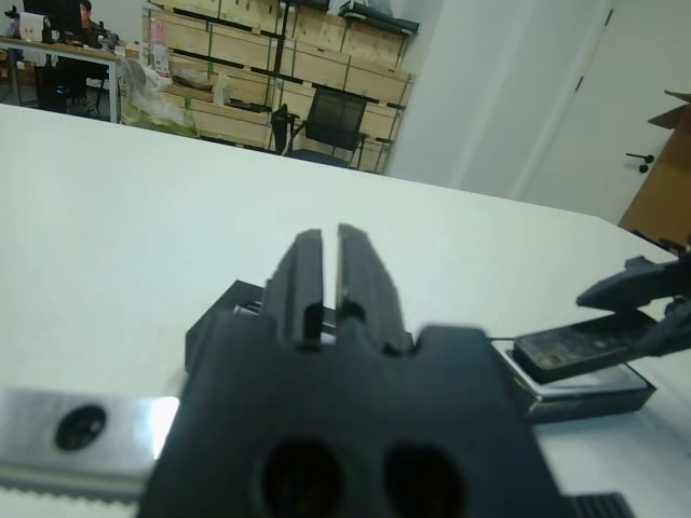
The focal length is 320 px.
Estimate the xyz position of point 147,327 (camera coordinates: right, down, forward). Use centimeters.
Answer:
(-9.9, 3.6, 17.3)

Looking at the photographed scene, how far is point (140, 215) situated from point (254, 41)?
268.2cm

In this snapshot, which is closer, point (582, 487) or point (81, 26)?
point (582, 487)

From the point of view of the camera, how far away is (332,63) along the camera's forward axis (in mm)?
2487

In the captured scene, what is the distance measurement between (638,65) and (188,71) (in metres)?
3.19

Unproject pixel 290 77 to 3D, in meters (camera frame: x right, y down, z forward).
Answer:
(-0.304, -1.446, 2.494)

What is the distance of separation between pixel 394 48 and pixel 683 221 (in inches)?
89.72

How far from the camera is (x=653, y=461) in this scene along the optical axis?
161 millimetres

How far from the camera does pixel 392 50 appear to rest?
259.4cm

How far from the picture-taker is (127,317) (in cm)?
17.6

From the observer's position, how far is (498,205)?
0.58 meters

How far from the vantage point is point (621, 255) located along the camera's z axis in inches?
18.97

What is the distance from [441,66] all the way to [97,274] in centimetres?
287.2

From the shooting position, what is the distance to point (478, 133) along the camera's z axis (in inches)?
104.84

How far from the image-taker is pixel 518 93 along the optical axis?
99.63 inches

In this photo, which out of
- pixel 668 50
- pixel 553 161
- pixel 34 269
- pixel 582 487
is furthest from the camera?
pixel 553 161

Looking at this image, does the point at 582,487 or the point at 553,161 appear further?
the point at 553,161

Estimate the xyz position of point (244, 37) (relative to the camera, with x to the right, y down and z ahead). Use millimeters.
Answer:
(-635, -1674, 2363)

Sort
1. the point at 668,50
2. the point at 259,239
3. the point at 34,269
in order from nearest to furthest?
the point at 34,269, the point at 259,239, the point at 668,50

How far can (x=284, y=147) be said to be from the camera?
2.25 metres

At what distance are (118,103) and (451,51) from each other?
2.44 metres

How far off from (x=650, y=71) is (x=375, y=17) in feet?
6.27
